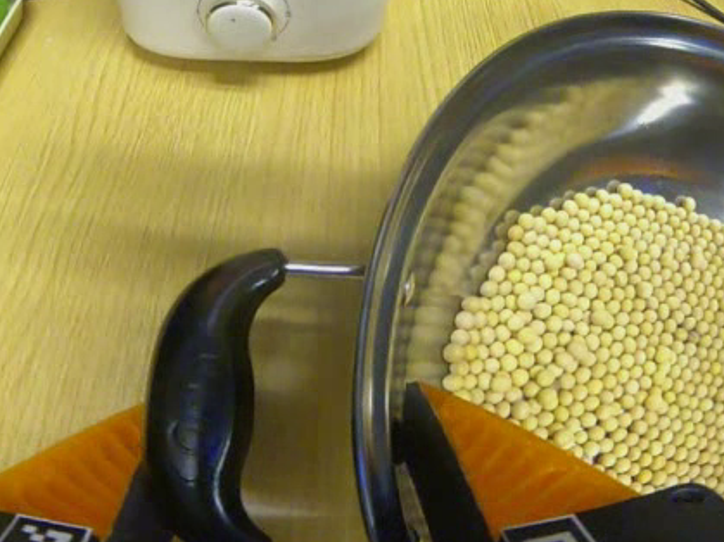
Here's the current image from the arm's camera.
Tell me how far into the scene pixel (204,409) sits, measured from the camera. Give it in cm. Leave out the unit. 11.0
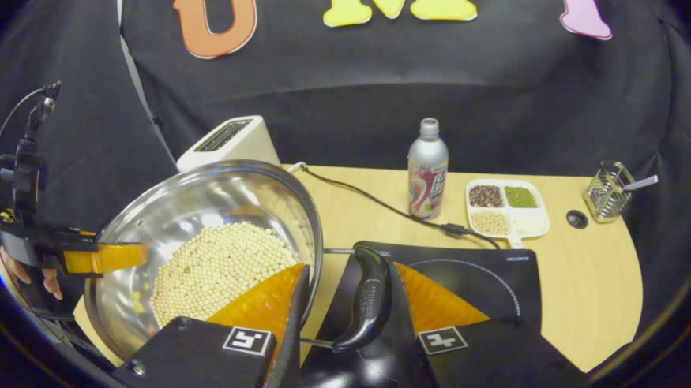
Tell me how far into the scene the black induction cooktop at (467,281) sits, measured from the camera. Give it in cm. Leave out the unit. 28.4
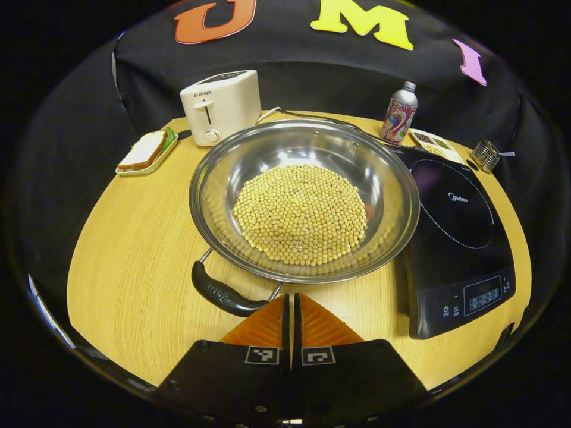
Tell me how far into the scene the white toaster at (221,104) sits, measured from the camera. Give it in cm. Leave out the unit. 26.8
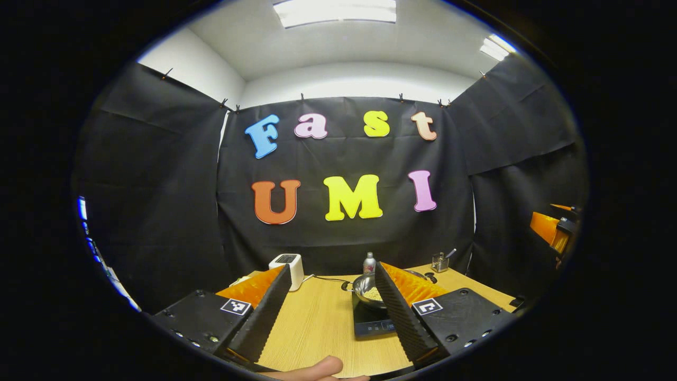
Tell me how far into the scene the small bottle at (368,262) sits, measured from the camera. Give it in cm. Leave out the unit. 67.0
